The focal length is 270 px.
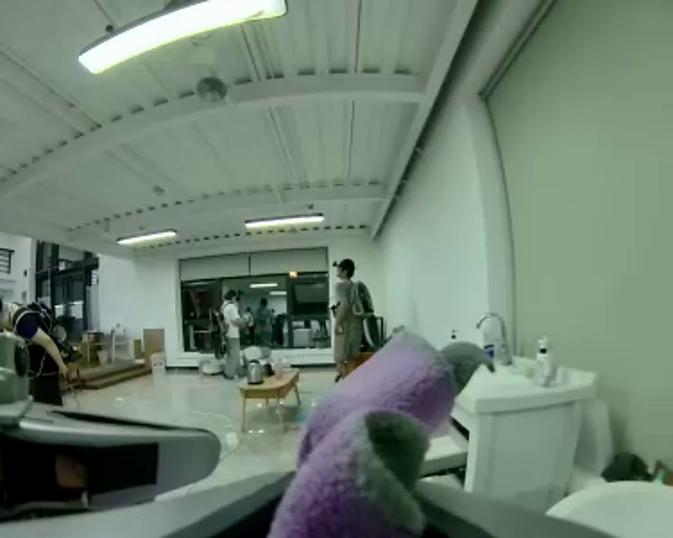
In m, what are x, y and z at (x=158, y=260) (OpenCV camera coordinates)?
(-3.575, -0.320, 4.987)

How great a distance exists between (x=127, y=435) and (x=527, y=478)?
1.123 m

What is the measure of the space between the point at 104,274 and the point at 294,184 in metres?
4.671

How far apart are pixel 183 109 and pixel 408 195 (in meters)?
2.495

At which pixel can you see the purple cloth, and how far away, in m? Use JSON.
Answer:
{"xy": [342, 537], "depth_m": 0.043}

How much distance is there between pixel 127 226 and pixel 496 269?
16.482ft

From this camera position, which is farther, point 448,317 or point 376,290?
point 376,290

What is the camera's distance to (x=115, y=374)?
3.906 m

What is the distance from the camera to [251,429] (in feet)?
7.027

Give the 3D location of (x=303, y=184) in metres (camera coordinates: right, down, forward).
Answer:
(-0.449, -1.168, 3.781)

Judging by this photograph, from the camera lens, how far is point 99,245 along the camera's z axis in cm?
418.6

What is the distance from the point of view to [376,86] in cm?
192.7

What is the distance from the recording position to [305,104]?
231.6 cm

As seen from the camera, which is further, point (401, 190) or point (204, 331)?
point (204, 331)

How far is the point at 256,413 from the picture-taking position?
2572 millimetres

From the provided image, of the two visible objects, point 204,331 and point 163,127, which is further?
point 204,331

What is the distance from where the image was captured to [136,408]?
8.654 ft

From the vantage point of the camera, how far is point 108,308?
15.692 feet
